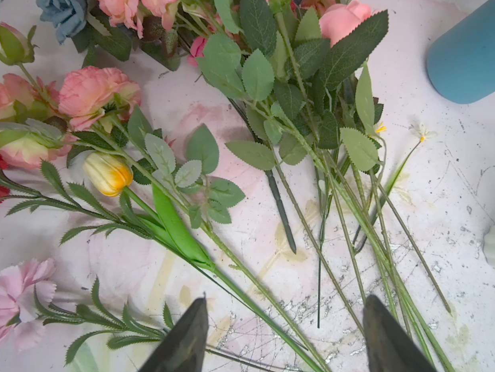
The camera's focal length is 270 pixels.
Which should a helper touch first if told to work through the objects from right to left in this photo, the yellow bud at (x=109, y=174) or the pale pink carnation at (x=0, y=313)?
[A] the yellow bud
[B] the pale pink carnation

[A]

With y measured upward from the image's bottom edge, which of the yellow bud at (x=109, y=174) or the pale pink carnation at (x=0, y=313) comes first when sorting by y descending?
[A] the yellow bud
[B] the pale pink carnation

[A]

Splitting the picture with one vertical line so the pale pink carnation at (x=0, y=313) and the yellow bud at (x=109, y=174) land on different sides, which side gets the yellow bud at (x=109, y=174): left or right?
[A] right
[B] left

[A]

